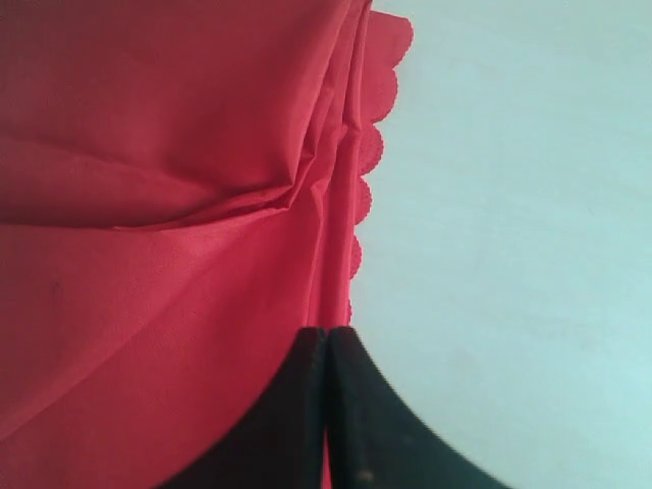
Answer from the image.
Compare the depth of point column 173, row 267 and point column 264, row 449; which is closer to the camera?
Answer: point column 264, row 449
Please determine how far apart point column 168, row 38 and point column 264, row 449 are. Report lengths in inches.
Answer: approx. 11.8 inches
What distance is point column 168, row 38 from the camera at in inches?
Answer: approx. 12.4 inches
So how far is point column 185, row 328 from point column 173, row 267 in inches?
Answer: approx. 1.4 inches
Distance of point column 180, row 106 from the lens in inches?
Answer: approx. 12.2 inches
